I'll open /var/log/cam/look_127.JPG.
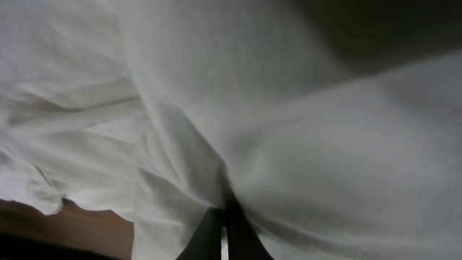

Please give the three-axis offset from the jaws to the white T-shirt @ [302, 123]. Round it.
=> 0.03 metres right / 0.04 metres up / 0.00 metres forward
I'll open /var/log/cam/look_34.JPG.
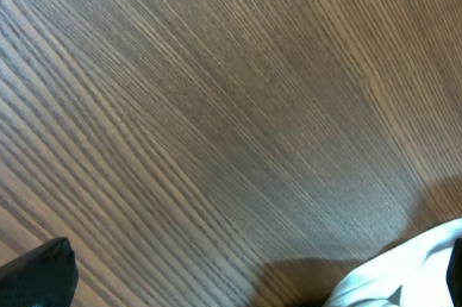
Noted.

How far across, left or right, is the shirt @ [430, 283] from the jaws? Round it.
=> 0.13 metres right
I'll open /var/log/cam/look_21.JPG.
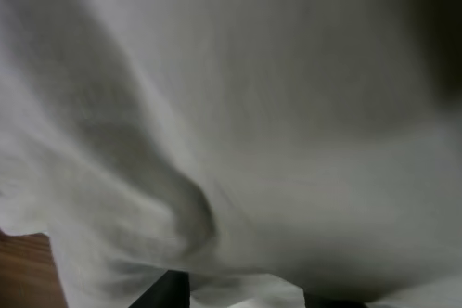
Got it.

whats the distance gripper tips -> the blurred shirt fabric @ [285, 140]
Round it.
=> around 0.05 metres
